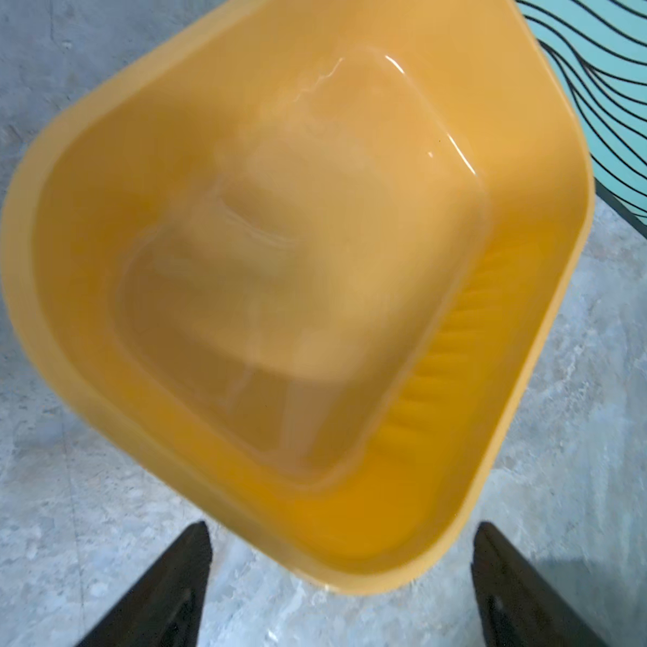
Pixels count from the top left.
Q: alignment move for the yellow tray seen at (344, 153) in millimetres? Roughly is fine. Tell me briefly.
A: 3 millimetres right and 79 millimetres up.
Q: What's the forward offset of the yellow tray seen at (344, 153) from the fingertips along the tool axis in millimetres? Roughly is fine. Tell me briefly.
A: Around 160 millimetres to go.
